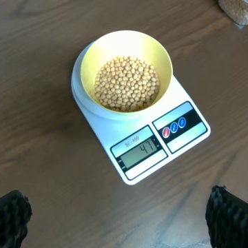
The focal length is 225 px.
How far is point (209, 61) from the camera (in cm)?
38.3
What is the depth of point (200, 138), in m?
0.330
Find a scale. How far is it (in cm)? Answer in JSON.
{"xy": [104, 134], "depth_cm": 32.7}
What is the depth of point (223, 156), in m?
0.337
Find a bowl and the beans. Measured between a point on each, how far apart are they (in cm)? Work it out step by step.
Bowl: at (124, 40), depth ≈ 31.3 cm
Beans: at (127, 84), depth ≈ 31.7 cm
Gap in the image plane ≈ 6.2 cm
Depth gap = 31.7 - 31.3 = 0.4 cm
Straight-line distance = √(gap in the image plane² + depth gap²) = √(6.2² + 0.4²) = 6.2 cm
